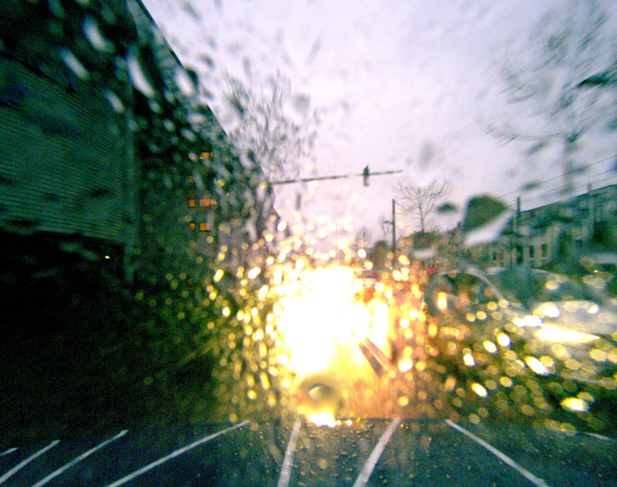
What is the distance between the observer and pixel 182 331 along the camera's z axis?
690 centimetres

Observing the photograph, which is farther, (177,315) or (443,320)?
(177,315)

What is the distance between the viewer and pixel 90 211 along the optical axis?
18.3m

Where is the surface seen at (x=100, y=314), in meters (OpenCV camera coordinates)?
(-7.58, 2.62, 10.19)

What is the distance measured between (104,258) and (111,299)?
7666mm

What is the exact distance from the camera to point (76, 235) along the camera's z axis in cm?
1718

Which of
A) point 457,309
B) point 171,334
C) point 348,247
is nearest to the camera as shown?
point 457,309

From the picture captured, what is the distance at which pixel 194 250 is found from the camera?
115 feet

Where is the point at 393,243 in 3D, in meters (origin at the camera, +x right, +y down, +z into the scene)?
(8.47, 0.11, 29.47)

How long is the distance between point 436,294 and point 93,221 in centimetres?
2066

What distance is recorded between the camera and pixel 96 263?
67.0 ft

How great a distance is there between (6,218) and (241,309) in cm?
1330

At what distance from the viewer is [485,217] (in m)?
78.5

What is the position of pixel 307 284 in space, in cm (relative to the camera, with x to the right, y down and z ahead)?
(-4, 291, 1982)

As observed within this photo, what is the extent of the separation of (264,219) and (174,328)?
166 feet

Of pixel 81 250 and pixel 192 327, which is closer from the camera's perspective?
pixel 192 327

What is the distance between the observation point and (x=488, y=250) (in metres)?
69.6

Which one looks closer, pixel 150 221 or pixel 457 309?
pixel 457 309

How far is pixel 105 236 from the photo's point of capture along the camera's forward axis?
1942 centimetres

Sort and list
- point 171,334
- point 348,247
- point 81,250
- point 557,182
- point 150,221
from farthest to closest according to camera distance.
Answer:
1. point 348,247
2. point 150,221
3. point 81,250
4. point 557,182
5. point 171,334

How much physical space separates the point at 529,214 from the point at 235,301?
64023mm

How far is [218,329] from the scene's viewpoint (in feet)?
23.6

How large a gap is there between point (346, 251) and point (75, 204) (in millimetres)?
62092
